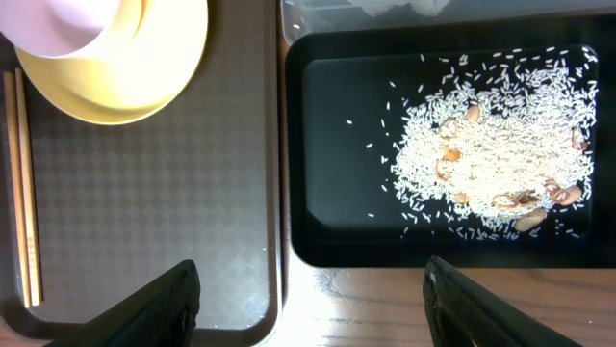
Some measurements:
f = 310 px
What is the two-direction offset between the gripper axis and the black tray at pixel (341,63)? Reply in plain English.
Move 3.1 cm to the right and 4.4 cm up.
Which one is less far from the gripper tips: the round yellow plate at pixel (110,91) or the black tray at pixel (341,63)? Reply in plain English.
My pick is the black tray.
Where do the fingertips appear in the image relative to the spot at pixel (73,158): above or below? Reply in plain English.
In the image, the fingertips are below the spot at pixel (73,158).
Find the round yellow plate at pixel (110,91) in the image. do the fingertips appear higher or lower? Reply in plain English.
The fingertips are lower in the image.
